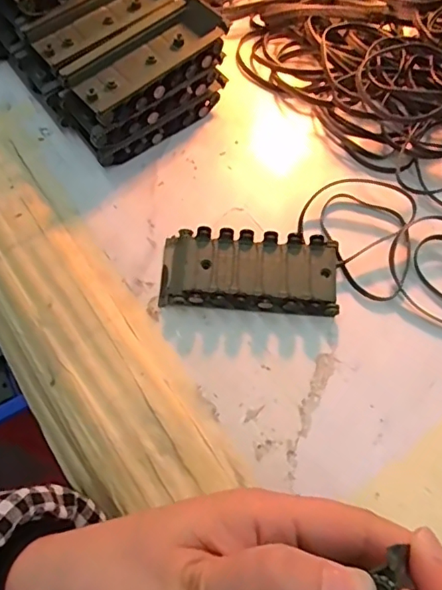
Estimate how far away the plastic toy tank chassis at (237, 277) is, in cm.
29.4
